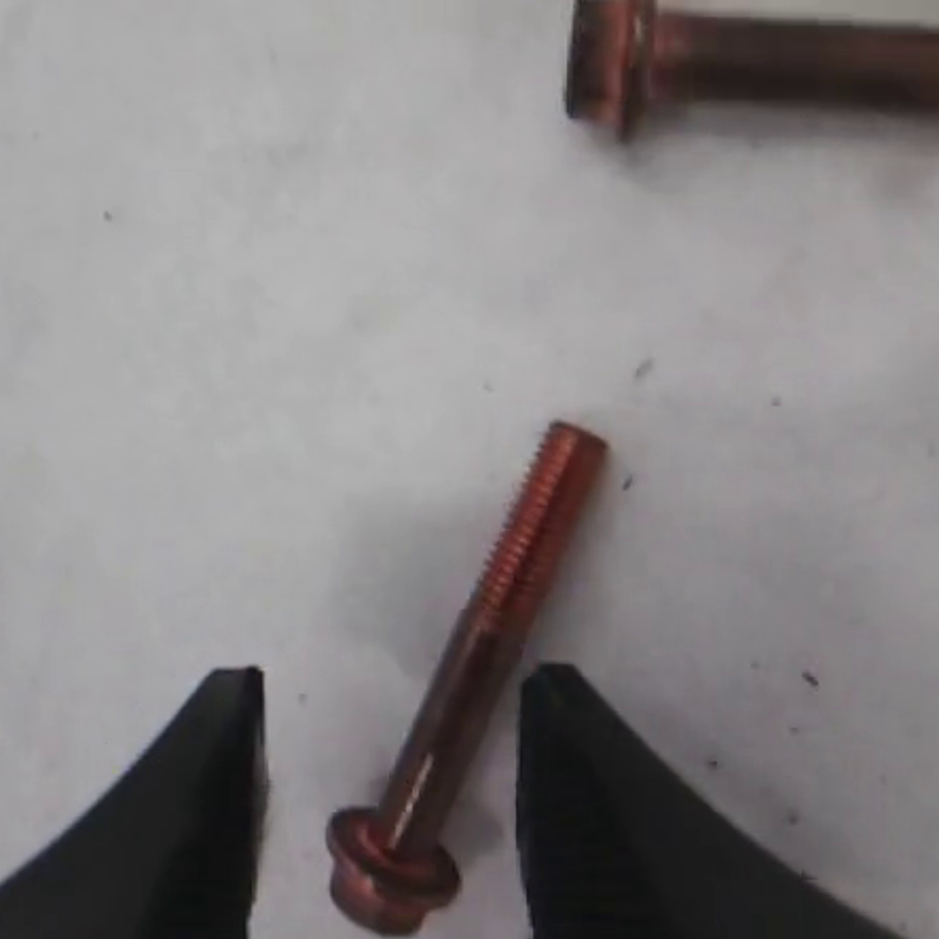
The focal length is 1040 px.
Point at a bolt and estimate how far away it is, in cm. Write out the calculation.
Location: (394, 872)
Edge pixels: (369, 928), (516, 499)
Size in the image = √((516 − 369)² + (928 − 499)²) = 453 px
Physical size ≈ 6.1 cm
Depth = focal length × physical size ÷ size in the image = 1040 × 6.1 ÷ 453 = 14.0 cm
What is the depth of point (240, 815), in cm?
11.6
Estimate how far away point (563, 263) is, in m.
0.138
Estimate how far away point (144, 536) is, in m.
0.156
